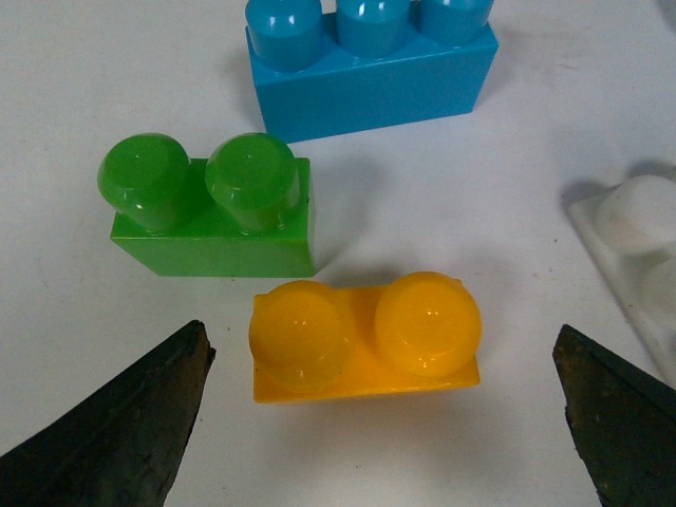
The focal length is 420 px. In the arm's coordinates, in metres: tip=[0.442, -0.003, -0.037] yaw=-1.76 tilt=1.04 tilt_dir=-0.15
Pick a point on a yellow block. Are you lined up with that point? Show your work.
Yellow block: pixel (364, 336)
Spot straight below the gripper: (379, 339)
Offset right in the picture ≈ -0.003 m
Offset up in the picture ≈ 0.006 m
Picture right, in the arm's axes = (cos(yaw), sin(yaw)) = (cos(-1.76), sin(-1.76)) = (-0.188, -0.982)
Picture up, in the arm's axes = (-sin(yaw), cos(yaw)) = (0.982, -0.188)
Move = offset right × picture right + offset up × picture up = -0.003 × (-0.188, -0.982) + 0.006 × (0.982, -0.188) = (0.006, 0.002) m
Goal = tip + move = (0.442, -0.003) + (0.006, 0.002) = (0.448, -0.001) m
Distance to move = √(0.006² + 0.002²) = 0.006 m
Lined up (within 0.02 m)? 0.006 < 0.02, so yes
